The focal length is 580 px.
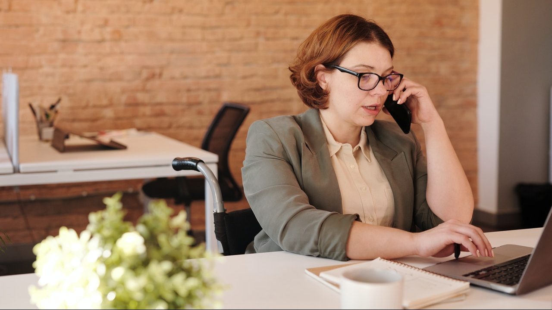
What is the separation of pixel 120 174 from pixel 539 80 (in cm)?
328

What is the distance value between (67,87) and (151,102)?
564mm

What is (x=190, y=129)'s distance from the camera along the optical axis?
4.21 m

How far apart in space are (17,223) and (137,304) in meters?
3.59

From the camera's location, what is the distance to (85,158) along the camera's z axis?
2.75 metres

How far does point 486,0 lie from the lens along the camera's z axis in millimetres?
4379

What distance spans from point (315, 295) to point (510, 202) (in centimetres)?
388

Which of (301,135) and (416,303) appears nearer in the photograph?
(416,303)

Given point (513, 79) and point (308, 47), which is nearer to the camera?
point (308, 47)

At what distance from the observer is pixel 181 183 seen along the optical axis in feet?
10.9

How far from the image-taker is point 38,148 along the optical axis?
3.20 meters

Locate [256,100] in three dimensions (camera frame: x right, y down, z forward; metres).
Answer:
(-0.15, -0.41, 4.31)

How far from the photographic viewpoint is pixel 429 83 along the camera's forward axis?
183 inches

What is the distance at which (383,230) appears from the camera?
1204 millimetres

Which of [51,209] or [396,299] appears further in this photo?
[51,209]

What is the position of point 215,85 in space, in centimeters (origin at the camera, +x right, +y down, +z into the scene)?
(-44, -51, 421)

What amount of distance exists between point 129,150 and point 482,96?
9.53 feet

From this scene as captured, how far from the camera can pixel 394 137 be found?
1.67m

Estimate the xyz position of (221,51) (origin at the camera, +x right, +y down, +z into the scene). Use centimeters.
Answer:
(-39, -75, 420)

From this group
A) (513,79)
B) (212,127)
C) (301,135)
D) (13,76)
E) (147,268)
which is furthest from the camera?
(513,79)

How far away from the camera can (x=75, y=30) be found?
3896 millimetres

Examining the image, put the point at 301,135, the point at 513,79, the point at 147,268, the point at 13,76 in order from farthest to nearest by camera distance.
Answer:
the point at 513,79 > the point at 13,76 > the point at 301,135 > the point at 147,268

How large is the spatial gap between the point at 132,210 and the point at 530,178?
9.92 feet
